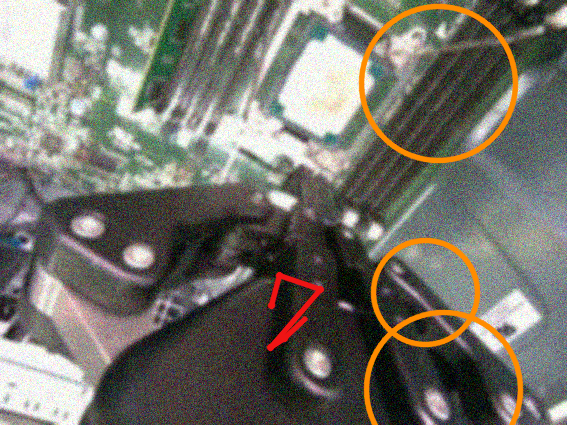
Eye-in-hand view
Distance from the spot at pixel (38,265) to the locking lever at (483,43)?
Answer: About 22 centimeters.
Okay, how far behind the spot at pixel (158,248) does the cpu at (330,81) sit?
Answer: About 12 centimeters.
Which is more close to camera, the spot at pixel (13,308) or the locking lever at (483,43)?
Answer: The locking lever at (483,43).
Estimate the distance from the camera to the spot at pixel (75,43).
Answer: About 19 centimeters.
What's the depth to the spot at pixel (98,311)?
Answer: About 7 centimeters.
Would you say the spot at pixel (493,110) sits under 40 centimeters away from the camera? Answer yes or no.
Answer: Yes.
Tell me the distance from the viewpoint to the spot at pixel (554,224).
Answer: About 14 centimeters.
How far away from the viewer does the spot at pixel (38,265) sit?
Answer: About 7 centimeters.
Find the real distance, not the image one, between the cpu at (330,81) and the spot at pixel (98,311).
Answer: About 17 centimeters.
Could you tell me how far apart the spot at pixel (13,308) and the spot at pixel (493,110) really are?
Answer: About 32 centimeters.
